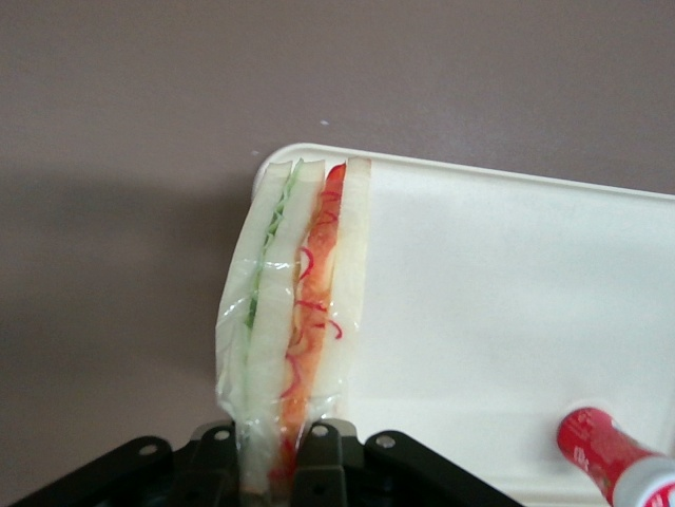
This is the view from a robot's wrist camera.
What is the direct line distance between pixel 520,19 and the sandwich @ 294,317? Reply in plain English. 27.0 cm
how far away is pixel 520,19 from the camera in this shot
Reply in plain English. 28.1 cm, roughly.
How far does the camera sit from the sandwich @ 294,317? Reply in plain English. Looks like 14.6 cm.
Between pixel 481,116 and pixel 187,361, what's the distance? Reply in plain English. It's about 27.7 cm.
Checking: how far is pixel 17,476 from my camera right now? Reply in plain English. The depth is 30.3 cm.
